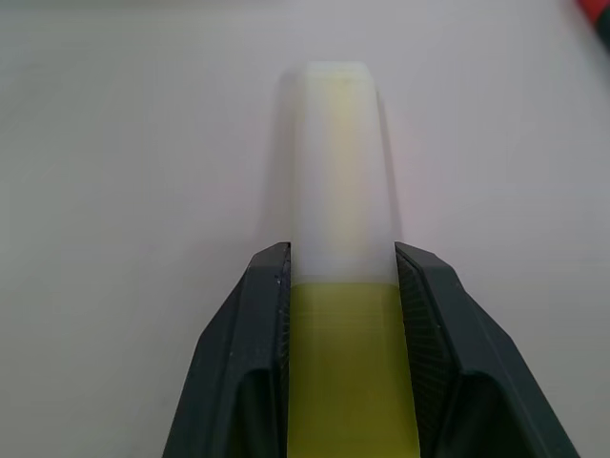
1. What's nearer the camera in this picture, the highlighter at (338, 192) or pixel (366, 421)? Use a full sentence.
Between the highlighter at (338, 192) and pixel (366, 421), the one that comes first in depth is pixel (366, 421).
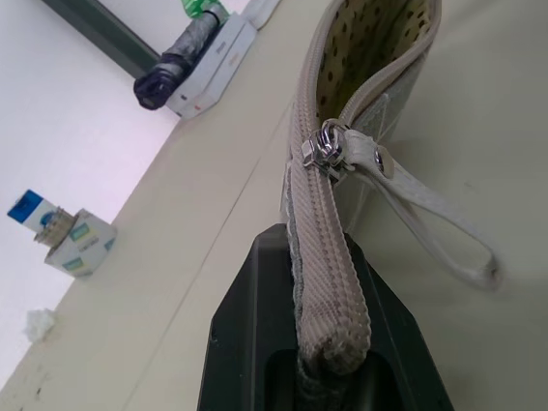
2. What's nearer the camera in this picture, pixel (82, 287) or pixel (28, 400)? Use a full sentence.
Between pixel (82, 287) and pixel (28, 400), the one that comes first in depth is pixel (28, 400).
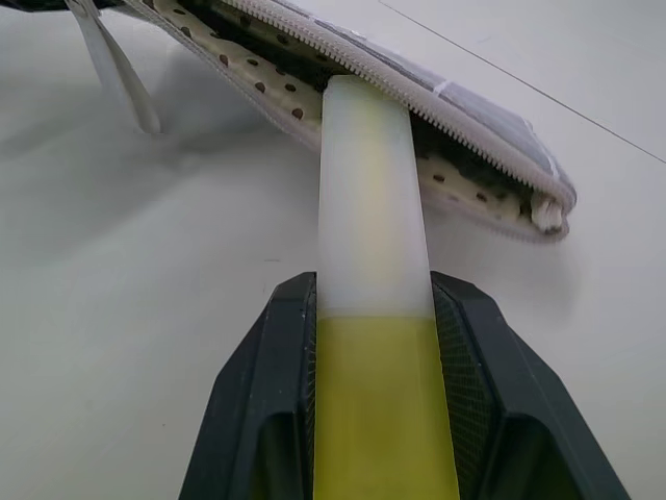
3. What's nearer the camera in this picture, pixel (139, 121) or pixel (360, 348)? Use a full sentence.
Between pixel (139, 121) and pixel (360, 348), the one that comes first in depth is pixel (360, 348).
